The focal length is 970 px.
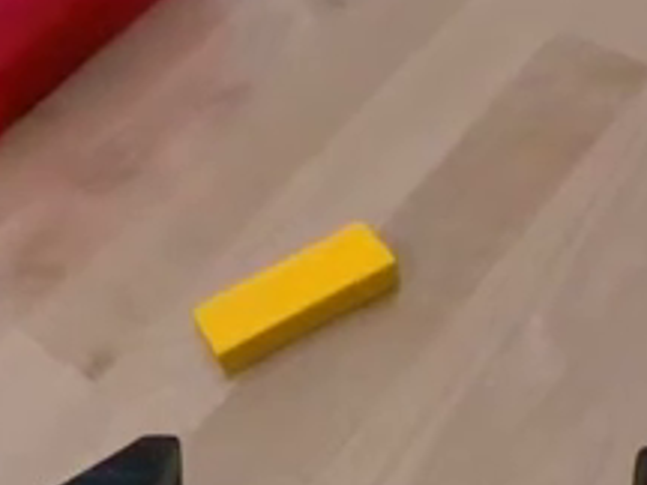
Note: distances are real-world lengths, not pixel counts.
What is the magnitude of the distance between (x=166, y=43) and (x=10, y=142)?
0.088m

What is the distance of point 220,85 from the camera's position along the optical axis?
453mm

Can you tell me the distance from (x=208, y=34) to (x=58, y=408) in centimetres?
20.6

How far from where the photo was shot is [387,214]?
0.393 meters

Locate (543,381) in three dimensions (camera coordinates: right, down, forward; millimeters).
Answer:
(77, 49, 337)

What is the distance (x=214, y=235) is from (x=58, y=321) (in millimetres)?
71

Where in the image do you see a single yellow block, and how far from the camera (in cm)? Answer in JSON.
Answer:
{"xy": [295, 294], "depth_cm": 35.7}

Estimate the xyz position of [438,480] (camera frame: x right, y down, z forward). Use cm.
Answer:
(3.8, 8.0, 31.9)

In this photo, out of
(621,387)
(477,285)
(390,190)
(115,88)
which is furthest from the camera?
(115,88)

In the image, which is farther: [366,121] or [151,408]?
[366,121]

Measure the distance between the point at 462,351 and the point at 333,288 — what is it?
0.170ft

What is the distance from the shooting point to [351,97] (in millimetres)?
437

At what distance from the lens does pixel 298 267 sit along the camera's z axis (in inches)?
14.32

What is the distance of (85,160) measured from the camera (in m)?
0.436

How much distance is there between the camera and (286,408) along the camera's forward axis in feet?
1.127

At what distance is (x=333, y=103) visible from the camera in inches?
17.18

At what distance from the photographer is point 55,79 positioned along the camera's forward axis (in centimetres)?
46.5
